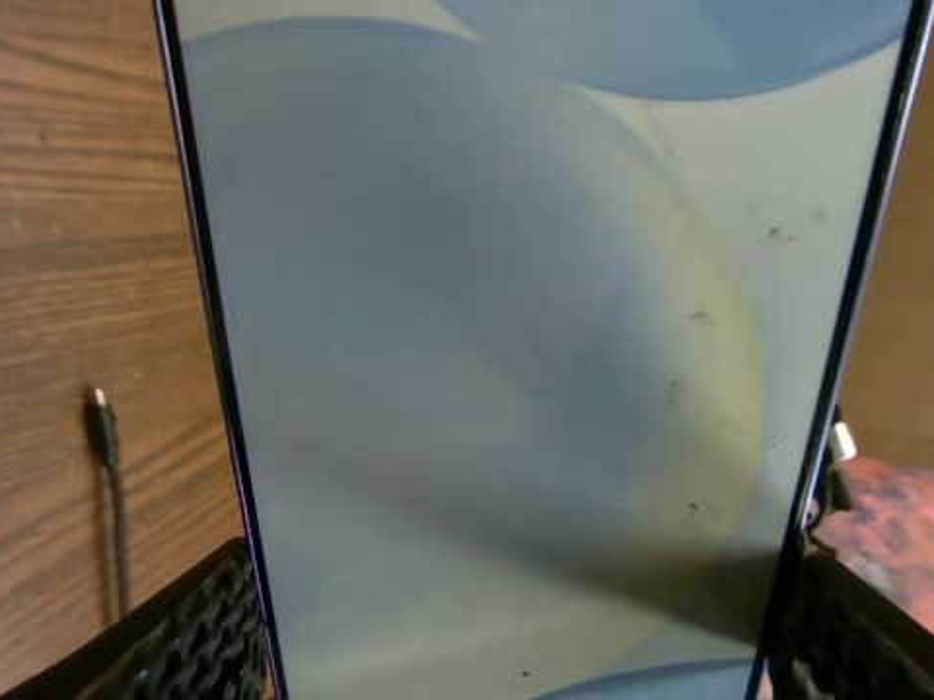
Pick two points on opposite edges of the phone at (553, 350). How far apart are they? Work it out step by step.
True size ≈ 7.5 cm
Endpoints: (215, 350), (845, 350)
Size in pixels = 845 − 215 = 630 px
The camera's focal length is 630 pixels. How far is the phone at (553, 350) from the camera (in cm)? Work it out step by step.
Depth = focal length × true size ÷ size in pixels = 630 × 7.5 ÷ 630 = 7.5 cm
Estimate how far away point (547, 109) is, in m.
0.07
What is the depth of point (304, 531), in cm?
8.6
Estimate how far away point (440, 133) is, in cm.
6.7
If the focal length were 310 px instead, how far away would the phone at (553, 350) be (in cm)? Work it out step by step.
Depth = focal length × true size ÷ size in pixels = 310 × 7.5 ÷ 630 = 3.7 cm
